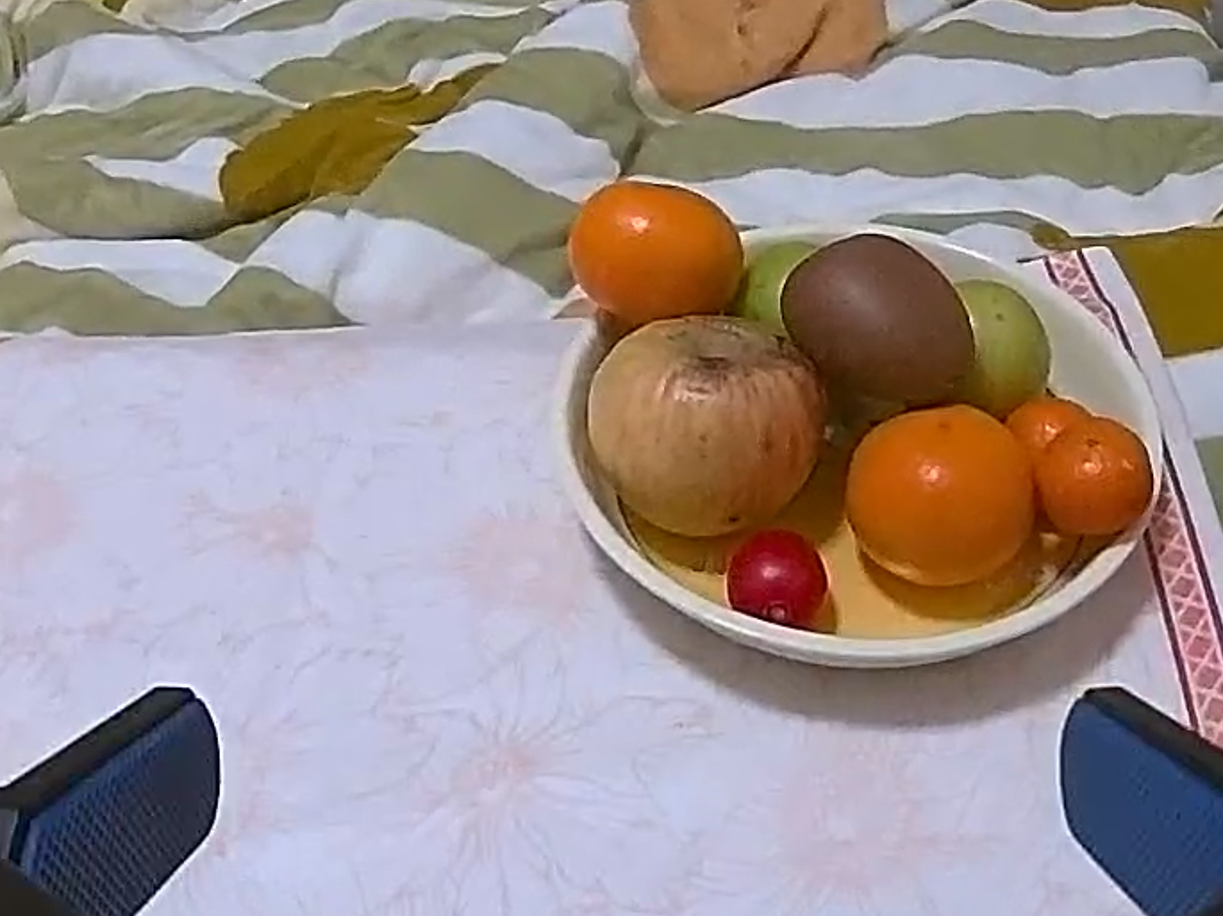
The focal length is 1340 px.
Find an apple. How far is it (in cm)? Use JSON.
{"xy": [702, 425], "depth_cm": 38.1}
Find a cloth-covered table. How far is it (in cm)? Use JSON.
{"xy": [325, 643], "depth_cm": 40.3}
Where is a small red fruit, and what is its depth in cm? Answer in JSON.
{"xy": [779, 575], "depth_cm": 38.1}
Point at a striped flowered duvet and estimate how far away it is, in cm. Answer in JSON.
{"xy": [252, 74], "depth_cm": 104.3}
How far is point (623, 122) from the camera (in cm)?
93.3
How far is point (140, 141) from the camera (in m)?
0.939
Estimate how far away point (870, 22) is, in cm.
101.9
